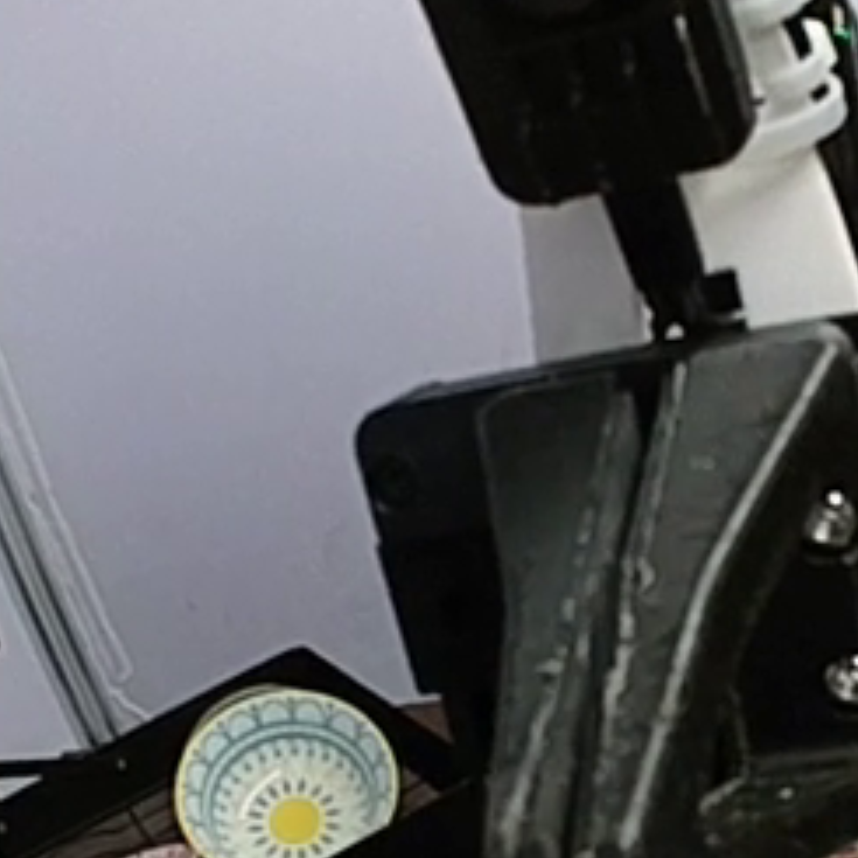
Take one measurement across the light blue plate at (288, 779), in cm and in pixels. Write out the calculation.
True span ≈ 12.1 cm
Edge pixels: (184, 830), (373, 729)
Span in the image = √((373 - 184)² + (830 - 729)²) = 214 px
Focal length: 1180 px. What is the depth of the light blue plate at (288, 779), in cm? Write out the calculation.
Distance = focal length × true span / span in the image = 1180 × 12.1 / 214 = 66.7 cm
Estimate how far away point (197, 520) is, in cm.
88.9
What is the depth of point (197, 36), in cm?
72.9
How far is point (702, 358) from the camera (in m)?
0.141
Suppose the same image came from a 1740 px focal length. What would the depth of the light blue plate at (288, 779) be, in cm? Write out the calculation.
Distance = focal length × true span / span in the image = 1740 × 12.1 / 214 = 98.4 cm
